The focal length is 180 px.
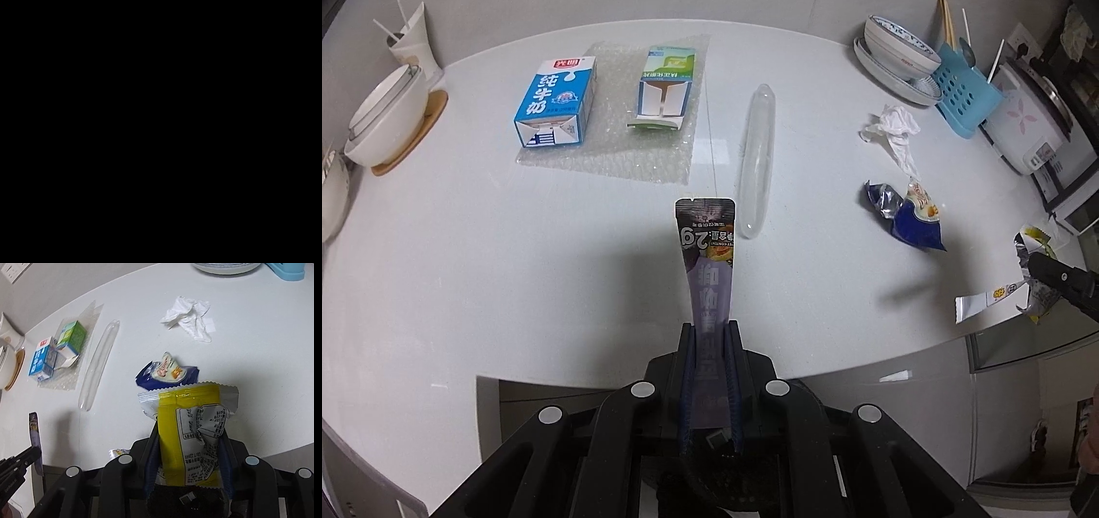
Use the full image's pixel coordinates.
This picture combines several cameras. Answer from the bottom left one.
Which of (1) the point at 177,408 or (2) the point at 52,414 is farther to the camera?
(2) the point at 52,414

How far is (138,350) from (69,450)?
239mm

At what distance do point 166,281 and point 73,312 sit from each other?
33.1 centimetres

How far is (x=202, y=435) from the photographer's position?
9.9cm

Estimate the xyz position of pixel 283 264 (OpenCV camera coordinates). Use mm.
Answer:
(264, -283, 246)

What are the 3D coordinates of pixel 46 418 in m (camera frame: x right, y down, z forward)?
(-0.271, 0.070, 0.371)

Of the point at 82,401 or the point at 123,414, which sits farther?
the point at 82,401

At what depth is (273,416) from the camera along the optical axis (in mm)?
202

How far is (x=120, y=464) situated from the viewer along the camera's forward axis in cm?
7.7

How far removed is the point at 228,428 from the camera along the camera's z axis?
8.74 inches

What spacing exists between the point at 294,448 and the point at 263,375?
0.118 metres

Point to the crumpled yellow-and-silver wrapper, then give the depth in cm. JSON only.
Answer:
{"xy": [195, 425], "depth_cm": 10.2}

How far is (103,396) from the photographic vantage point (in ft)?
1.057

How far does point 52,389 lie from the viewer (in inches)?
15.72

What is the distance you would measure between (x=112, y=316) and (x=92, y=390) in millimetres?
197

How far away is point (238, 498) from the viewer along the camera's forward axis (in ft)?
0.196

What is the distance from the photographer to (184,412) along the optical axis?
0.105 meters

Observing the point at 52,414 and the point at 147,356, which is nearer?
the point at 147,356
